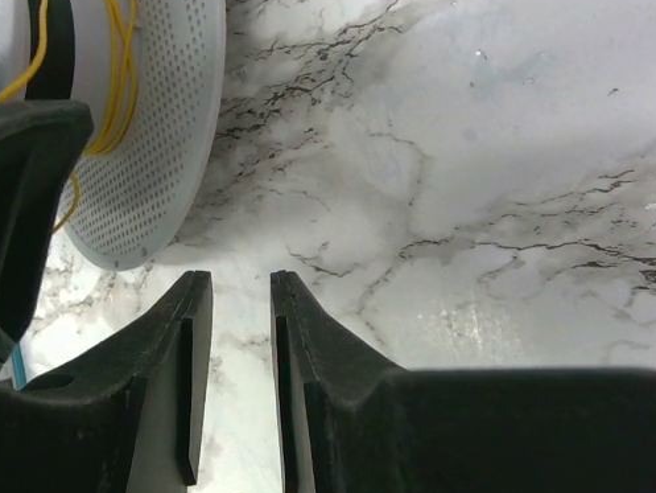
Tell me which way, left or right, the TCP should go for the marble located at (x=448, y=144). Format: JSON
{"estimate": "right"}
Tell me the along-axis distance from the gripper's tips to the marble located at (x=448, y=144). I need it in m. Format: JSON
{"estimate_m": 0.043}
